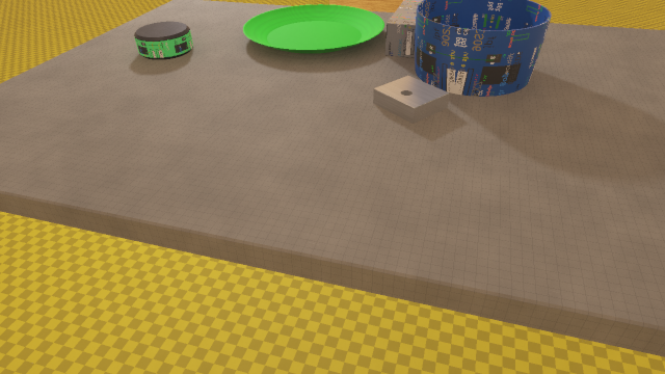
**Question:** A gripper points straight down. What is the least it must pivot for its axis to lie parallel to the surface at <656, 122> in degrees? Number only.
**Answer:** 90

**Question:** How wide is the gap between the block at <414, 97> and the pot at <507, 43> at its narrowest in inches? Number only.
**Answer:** 1.2

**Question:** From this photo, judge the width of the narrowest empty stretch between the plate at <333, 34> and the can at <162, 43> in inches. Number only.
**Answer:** 3.2

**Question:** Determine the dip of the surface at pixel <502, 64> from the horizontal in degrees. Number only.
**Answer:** 86

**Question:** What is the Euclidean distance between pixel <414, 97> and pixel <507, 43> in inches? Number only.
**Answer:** 4.9

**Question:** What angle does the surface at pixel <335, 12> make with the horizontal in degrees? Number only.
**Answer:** 28

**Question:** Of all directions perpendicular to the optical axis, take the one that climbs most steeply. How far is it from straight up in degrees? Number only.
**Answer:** 37

